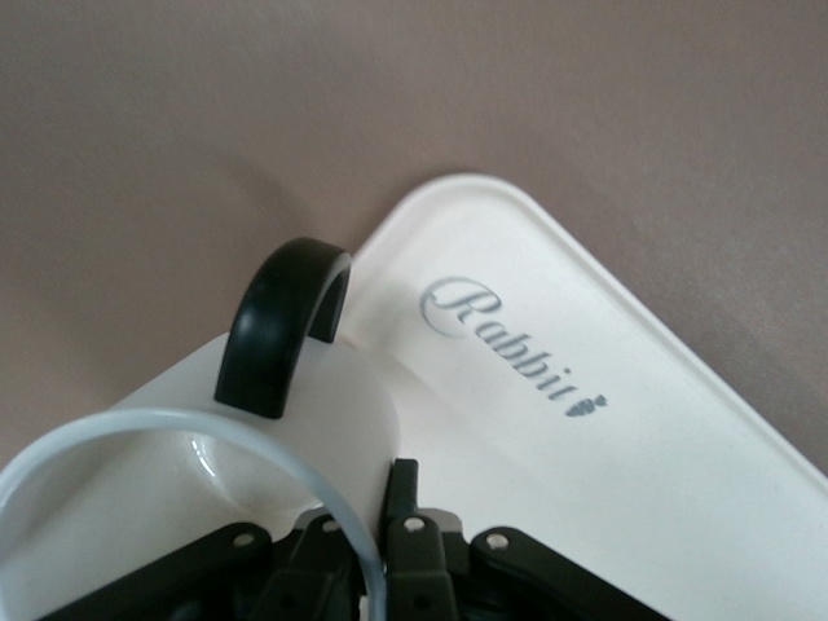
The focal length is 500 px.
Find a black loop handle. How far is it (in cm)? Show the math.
Position in the image: (294, 298)
Opposite edges: (255, 412), (313, 239)
Size in pixels = √((313 - 255)² + (412 - 239)²) = 182 px
Physical size ≈ 4.4 cm
Distance = focal length × physical size / size in pixels = 500 × 4.4 / 182 = 12.1 cm
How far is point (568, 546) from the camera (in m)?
0.23
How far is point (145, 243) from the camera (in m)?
0.21
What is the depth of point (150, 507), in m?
0.17
